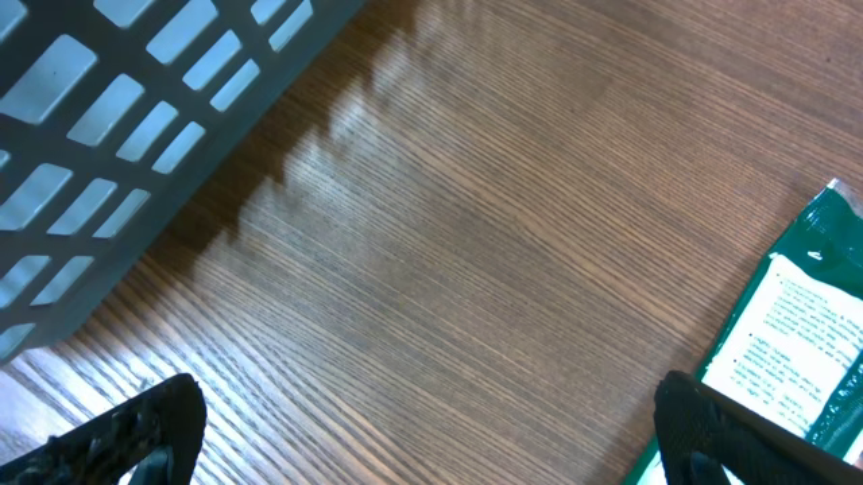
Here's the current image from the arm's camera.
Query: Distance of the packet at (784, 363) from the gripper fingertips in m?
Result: 0.198 m
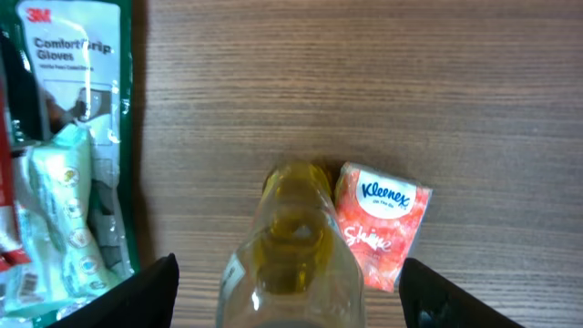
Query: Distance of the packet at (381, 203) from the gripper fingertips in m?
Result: 0.100 m
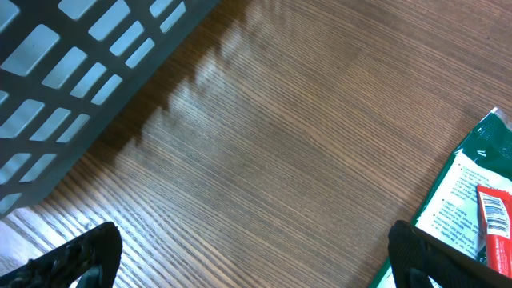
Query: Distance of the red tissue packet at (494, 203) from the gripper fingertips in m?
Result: 0.210 m
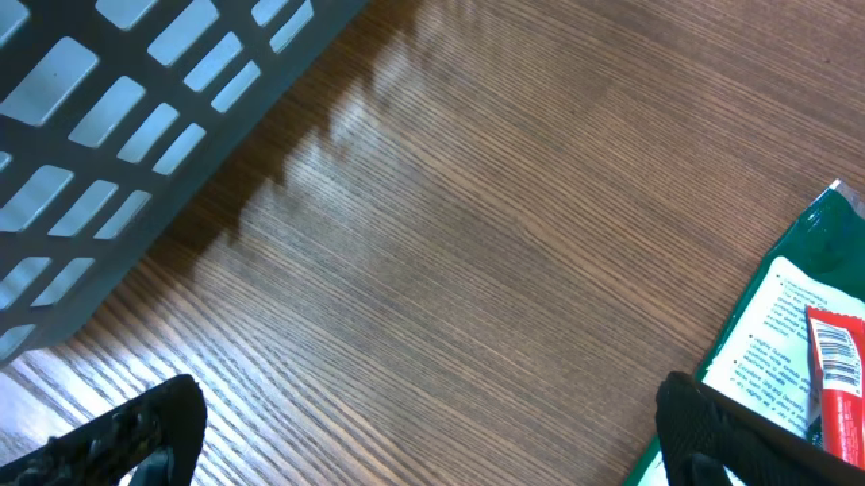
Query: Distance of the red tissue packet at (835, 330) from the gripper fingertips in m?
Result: 0.215 m
